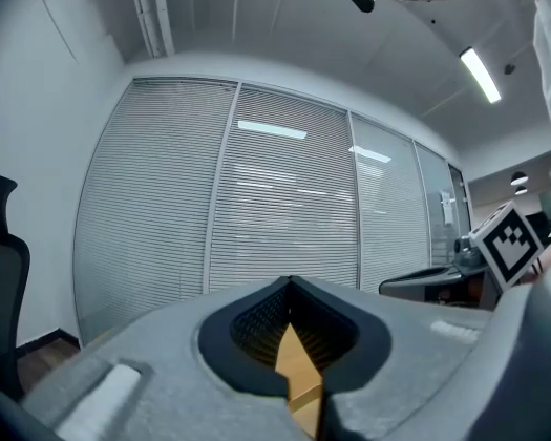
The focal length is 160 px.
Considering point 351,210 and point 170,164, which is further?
point 351,210

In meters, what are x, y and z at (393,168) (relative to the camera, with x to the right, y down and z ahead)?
(1.205, -0.515, 1.305)

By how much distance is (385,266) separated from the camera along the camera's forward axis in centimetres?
117.4

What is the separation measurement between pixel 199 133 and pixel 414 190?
213.2 cm

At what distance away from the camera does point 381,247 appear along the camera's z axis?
3.871 feet

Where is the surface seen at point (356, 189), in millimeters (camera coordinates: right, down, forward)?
(664, -247, 1180)

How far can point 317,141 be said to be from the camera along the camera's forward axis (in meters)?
1.157

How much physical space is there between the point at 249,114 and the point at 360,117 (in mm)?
1135

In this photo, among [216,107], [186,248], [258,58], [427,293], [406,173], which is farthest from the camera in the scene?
[406,173]

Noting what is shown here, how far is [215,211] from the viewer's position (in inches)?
38.11

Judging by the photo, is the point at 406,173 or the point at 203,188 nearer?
the point at 203,188

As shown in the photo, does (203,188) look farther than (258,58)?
No

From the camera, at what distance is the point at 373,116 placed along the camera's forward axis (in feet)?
4.334

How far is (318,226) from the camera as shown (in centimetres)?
109.0

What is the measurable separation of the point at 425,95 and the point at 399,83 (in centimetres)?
57.6

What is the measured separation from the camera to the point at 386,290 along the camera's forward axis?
0.544ft

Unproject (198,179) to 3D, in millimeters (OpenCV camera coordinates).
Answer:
(-500, -257, 965)

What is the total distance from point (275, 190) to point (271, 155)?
0.853ft

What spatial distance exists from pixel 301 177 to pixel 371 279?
996 millimetres

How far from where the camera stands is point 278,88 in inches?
43.52

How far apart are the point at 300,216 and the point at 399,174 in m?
1.228

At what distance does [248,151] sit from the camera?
1040mm

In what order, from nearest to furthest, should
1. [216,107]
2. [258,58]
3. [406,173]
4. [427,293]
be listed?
[427,293] < [216,107] < [258,58] < [406,173]
